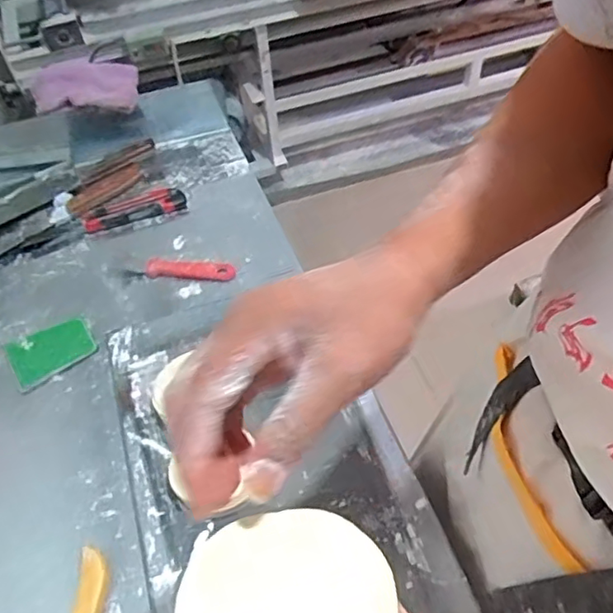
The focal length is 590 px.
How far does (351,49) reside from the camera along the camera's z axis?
239.7cm

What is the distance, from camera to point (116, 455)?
0.641 meters

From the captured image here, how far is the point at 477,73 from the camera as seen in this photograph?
8.063 ft

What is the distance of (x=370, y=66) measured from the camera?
246.6 centimetres

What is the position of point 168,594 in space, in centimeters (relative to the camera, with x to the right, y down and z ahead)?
(-12.3, 25.8, 52.7)

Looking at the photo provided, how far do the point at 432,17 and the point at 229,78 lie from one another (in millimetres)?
1097

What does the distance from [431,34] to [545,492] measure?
8.310ft

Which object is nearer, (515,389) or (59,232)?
(515,389)

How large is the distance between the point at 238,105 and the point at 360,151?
0.636 meters

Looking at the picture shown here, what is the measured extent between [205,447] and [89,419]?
45.7 centimetres

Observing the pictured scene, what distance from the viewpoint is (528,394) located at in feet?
1.340

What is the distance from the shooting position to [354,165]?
2524mm

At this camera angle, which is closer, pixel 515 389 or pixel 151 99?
pixel 515 389

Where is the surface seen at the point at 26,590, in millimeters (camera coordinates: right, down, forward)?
(-263, 267, 557)

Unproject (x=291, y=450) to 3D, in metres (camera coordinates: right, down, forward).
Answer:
(-0.007, 0.066, 0.268)

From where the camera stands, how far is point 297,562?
0.883 ft

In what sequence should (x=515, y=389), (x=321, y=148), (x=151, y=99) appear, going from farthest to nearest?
(x=321, y=148)
(x=151, y=99)
(x=515, y=389)

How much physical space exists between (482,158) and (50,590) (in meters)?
0.538

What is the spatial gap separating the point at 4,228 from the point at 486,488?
73.5cm

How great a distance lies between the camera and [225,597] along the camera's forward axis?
10.13 inches

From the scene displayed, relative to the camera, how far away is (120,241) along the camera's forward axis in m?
0.847

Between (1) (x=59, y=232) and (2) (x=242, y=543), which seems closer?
(2) (x=242, y=543)

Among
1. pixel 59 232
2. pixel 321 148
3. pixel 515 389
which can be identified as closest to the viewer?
pixel 515 389
